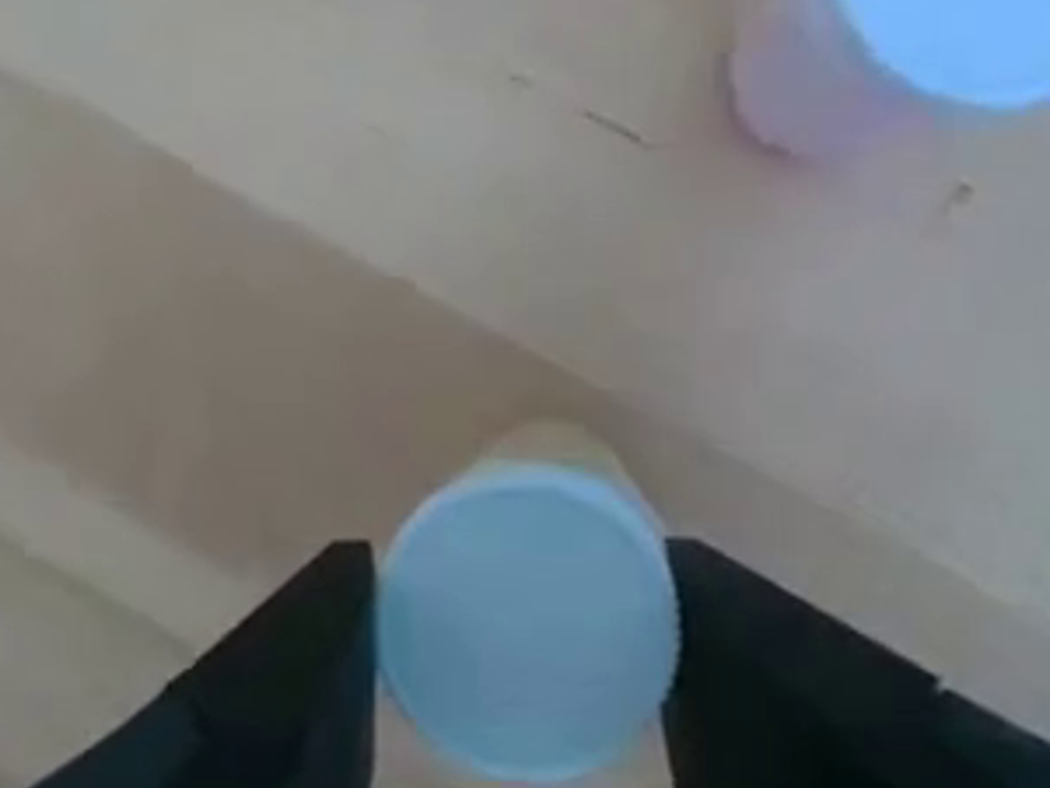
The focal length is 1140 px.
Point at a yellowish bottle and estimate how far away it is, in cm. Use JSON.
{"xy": [519, 618], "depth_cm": 9.6}
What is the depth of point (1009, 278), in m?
0.14
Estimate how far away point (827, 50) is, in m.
0.10
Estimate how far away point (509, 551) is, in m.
0.10
